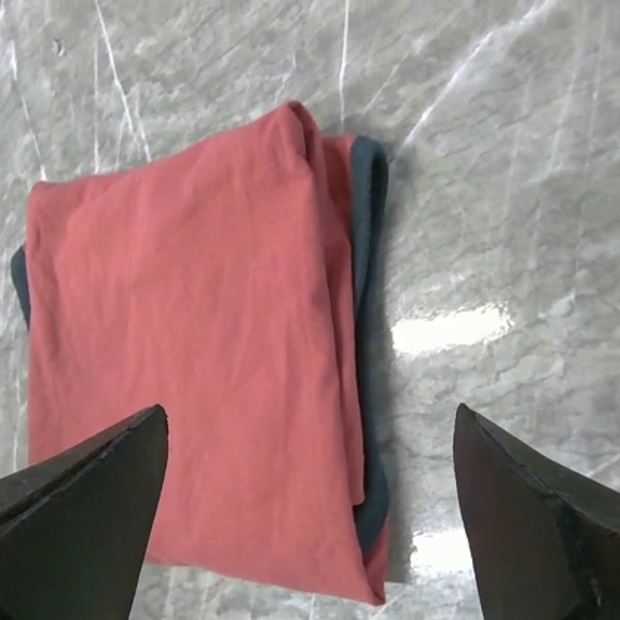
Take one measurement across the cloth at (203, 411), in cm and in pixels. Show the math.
Physical size ~ 23.0 cm
Edges: (185, 151), (214, 570)
Size in pixels = sqrt((214 - 185)**2 + (570 - 151)**2) = 420 px
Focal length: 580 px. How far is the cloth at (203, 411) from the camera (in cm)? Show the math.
Distance = focal length * physical size / size in pixels = 580 * 23.0 / 420 = 31.8 cm
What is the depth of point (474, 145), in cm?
26.6
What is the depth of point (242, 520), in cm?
30.0
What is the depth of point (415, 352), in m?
0.28
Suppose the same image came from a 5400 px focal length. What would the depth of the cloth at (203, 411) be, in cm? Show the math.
Distance = focal length * physical size / size in pixels = 5400 * 23.0 / 420 = 295.7 cm
